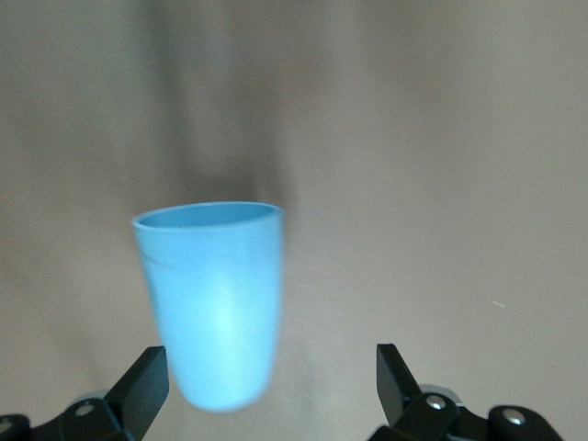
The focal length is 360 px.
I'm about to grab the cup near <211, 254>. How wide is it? Roughly 6.9 centimetres.
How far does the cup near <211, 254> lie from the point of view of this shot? It's roughly 16.6 centimetres from the lens.
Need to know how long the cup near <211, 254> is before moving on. 11.7 centimetres end to end.
